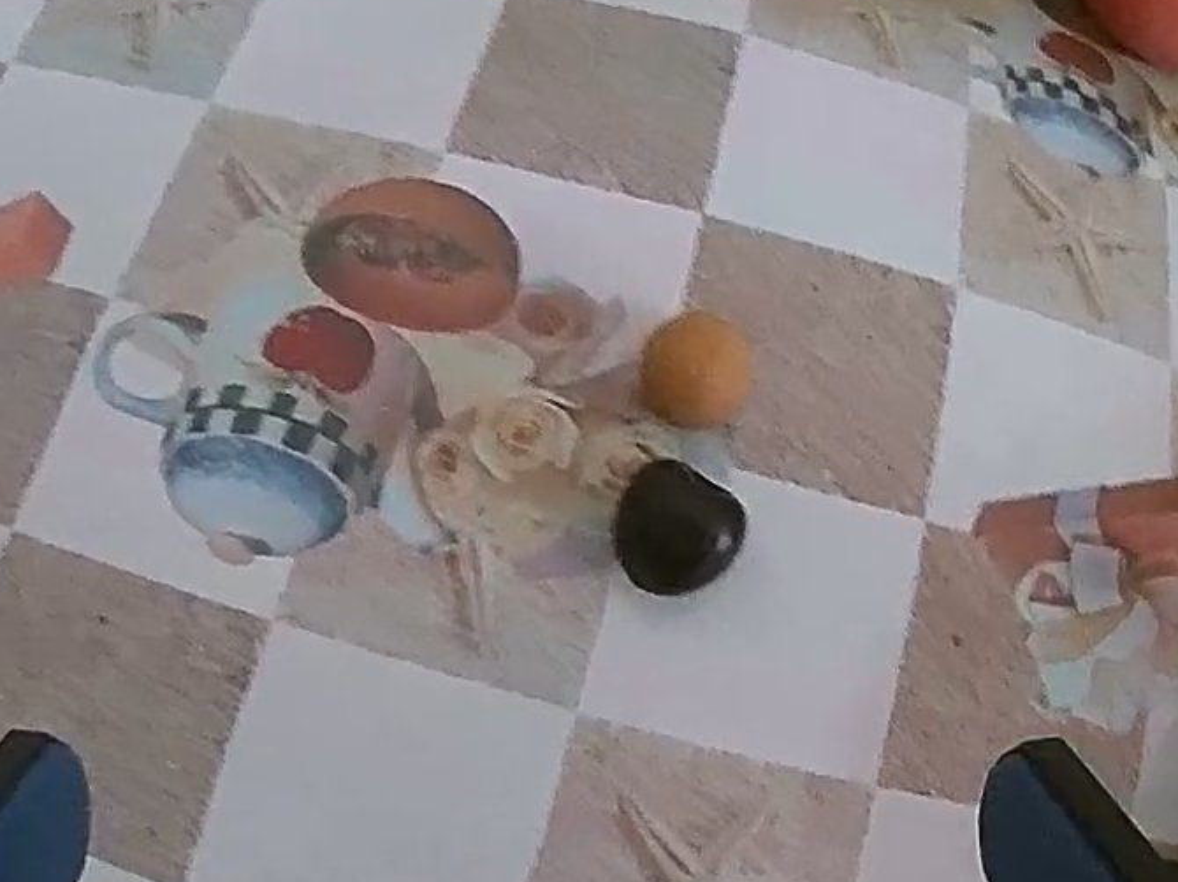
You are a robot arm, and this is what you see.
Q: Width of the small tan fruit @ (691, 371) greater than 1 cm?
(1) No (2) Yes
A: 2
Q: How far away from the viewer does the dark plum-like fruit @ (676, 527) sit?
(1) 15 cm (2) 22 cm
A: 2
